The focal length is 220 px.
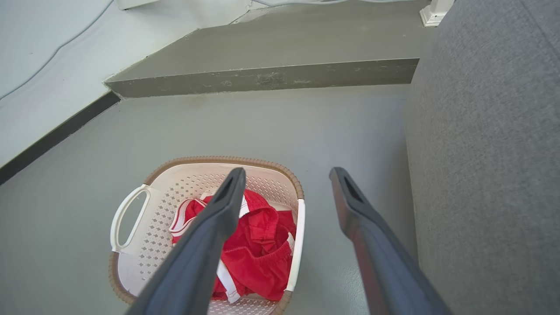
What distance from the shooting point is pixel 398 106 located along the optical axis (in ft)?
1.662

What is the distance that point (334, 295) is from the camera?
1.150ft

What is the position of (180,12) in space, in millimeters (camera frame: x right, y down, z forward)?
(-340, -490, 714)

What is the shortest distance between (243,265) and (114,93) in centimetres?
79.9

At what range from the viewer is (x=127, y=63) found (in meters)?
0.727

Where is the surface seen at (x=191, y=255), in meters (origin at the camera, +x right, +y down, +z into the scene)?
(-0.027, 0.030, 0.064)

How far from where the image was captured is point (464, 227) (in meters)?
0.178

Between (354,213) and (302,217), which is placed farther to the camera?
(302,217)

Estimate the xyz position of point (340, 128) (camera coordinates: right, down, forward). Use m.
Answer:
(0.144, -0.066, 0.512)

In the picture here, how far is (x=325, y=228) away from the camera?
404mm

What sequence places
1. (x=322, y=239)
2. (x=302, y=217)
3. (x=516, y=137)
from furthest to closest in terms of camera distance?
(x=322, y=239), (x=302, y=217), (x=516, y=137)

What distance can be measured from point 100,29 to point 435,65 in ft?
2.842

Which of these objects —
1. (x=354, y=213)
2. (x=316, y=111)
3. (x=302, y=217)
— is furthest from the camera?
(x=316, y=111)

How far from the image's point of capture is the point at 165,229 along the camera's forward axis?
1.355 ft

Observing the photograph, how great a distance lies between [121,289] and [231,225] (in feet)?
1.100

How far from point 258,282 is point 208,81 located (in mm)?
560

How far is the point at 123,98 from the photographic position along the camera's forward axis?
780 mm

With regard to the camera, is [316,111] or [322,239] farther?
[316,111]

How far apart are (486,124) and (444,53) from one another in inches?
4.79

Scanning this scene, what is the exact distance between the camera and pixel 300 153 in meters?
0.500

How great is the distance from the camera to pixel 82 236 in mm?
523

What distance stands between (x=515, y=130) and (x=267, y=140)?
446mm
